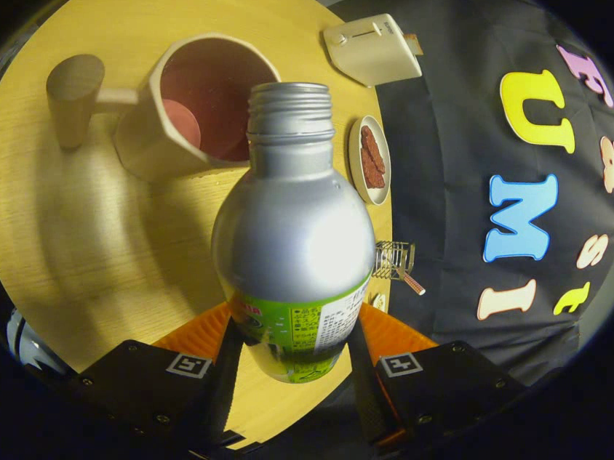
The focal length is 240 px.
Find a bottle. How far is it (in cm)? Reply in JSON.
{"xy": [292, 227], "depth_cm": 7.0}
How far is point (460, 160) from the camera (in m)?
0.62
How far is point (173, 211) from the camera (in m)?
0.19
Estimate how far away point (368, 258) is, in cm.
8.3
